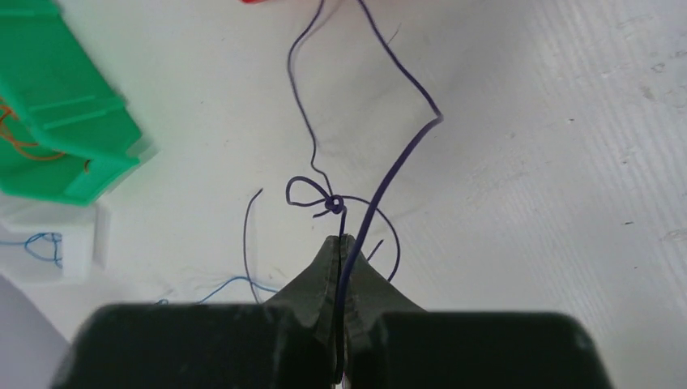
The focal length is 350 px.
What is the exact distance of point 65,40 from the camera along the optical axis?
301 millimetres

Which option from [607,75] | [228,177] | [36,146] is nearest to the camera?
[607,75]

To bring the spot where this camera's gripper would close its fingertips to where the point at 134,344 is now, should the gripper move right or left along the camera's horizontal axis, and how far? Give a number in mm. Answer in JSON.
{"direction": "left", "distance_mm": 17}

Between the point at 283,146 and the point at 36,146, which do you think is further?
the point at 36,146

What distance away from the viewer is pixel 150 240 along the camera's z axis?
0.401m

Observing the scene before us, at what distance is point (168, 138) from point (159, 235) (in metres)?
0.129

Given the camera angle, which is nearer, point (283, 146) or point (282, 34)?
point (282, 34)

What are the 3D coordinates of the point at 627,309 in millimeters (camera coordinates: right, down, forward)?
(181, 72, 222)

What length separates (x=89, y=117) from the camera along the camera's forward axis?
28.6 cm

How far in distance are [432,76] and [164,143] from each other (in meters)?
0.249

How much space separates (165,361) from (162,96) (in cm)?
32.0

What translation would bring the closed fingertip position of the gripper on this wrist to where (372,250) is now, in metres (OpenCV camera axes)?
(0.024, 0.025, 0.132)

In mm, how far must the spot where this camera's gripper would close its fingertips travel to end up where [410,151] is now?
107

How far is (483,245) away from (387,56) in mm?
141

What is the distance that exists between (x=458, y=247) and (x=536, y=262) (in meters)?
0.050

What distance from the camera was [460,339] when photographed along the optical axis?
0.031 m

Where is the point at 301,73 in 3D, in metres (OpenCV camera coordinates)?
(-0.029, -0.086, 0.240)

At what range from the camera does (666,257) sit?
200mm

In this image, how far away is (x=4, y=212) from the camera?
35.1cm

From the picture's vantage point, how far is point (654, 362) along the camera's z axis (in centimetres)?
23.0

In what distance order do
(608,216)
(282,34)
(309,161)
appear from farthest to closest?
(309,161) → (282,34) → (608,216)

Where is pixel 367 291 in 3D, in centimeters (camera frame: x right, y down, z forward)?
(0.6, 2.3, 8.4)

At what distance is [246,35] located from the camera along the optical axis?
0.244 metres

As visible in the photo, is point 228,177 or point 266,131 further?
point 228,177

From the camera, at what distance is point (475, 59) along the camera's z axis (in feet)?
0.641

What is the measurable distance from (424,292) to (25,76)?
0.350m

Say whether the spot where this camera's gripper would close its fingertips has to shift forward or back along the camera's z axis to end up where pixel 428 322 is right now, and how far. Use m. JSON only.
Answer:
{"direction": "back", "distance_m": 0.117}
